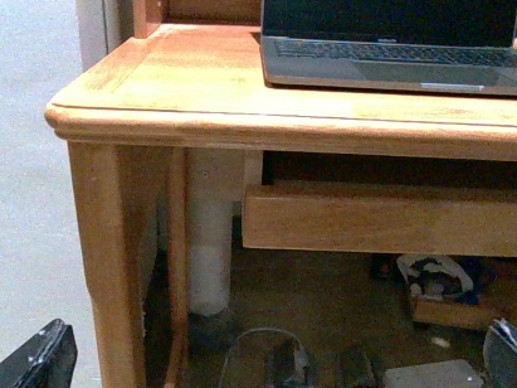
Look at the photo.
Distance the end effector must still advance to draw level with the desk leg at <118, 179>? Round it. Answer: 29 cm
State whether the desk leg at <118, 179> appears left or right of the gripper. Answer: Left
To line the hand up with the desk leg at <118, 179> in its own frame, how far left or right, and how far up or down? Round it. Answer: Left 10 cm, then down 9 cm
